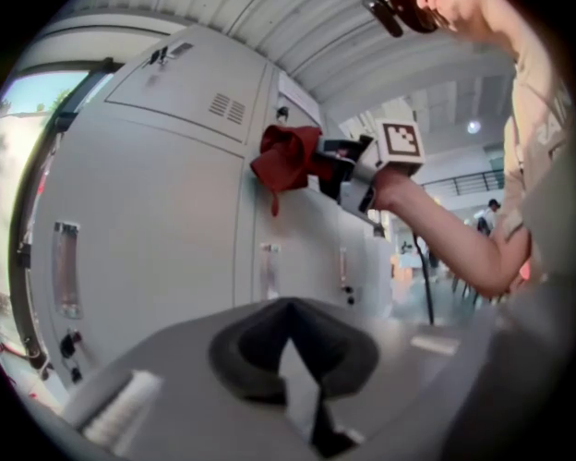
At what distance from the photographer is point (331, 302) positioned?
1.209ft

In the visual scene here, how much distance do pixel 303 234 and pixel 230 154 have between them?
0.21 m

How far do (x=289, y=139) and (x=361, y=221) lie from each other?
56.2 cm

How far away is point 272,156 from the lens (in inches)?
7.87

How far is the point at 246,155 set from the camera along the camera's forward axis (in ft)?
0.74

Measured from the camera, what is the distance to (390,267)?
84.6 centimetres

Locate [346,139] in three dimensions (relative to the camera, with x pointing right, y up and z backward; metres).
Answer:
(0.086, 0.132, -0.173)

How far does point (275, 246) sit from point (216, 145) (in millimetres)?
200

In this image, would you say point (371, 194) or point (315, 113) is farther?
point (315, 113)

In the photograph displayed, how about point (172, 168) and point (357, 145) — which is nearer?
point (172, 168)

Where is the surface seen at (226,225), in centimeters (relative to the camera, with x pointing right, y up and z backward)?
(-9.0, 0.7, -19.4)

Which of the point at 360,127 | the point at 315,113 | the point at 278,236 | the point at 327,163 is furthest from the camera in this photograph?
the point at 360,127

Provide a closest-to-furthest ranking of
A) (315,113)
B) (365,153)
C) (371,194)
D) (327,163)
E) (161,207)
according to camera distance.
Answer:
(161,207) → (365,153) → (371,194) → (327,163) → (315,113)

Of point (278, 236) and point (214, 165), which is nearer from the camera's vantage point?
point (214, 165)

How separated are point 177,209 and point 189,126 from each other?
13.6 centimetres

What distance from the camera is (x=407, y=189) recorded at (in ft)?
0.52

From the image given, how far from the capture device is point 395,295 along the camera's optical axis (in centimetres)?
241.4

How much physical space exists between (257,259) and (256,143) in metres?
0.22

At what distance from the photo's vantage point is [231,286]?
0.19 meters

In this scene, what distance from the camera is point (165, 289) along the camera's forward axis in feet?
0.42

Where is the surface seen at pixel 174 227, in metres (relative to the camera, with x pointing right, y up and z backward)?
(-0.141, 0.003, -0.144)

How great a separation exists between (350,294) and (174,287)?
0.52 meters

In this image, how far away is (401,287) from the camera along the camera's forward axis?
2831 millimetres
